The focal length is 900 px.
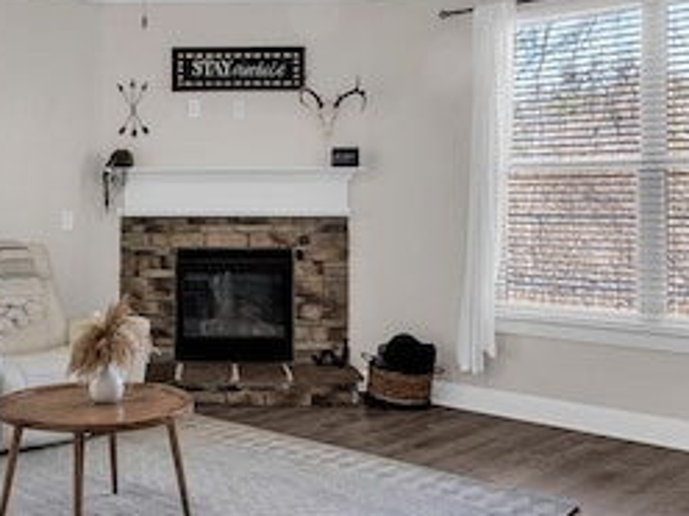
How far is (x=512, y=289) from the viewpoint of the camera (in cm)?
563

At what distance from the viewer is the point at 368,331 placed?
6.10m

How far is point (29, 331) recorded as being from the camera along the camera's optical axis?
4.83 meters

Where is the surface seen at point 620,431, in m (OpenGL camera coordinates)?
(1.43, -0.92, -5.28)

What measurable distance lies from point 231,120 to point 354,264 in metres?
1.26

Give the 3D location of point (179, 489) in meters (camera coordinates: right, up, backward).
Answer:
(-0.70, -0.97, -3.76)

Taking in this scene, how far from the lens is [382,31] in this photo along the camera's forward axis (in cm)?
595

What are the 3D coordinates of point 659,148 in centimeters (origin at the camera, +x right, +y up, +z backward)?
(159, 58, -510)

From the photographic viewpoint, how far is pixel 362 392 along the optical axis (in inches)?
234

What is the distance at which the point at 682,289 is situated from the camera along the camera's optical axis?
5.09 metres

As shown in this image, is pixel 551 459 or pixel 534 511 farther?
pixel 551 459

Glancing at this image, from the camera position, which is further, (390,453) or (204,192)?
(204,192)

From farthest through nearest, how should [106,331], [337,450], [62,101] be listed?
1. [62,101]
2. [337,450]
3. [106,331]

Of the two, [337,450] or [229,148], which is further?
[229,148]

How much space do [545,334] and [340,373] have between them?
1.25m

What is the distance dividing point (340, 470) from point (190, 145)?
8.46 feet

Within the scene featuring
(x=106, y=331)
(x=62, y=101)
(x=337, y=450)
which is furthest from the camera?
(x=62, y=101)

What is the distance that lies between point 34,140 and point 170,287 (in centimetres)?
134

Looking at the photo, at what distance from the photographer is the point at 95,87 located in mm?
5916

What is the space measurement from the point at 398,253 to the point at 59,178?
226cm

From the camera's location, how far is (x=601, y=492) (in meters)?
4.33

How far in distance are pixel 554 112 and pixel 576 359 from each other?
1395mm

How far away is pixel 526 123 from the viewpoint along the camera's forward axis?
553 centimetres
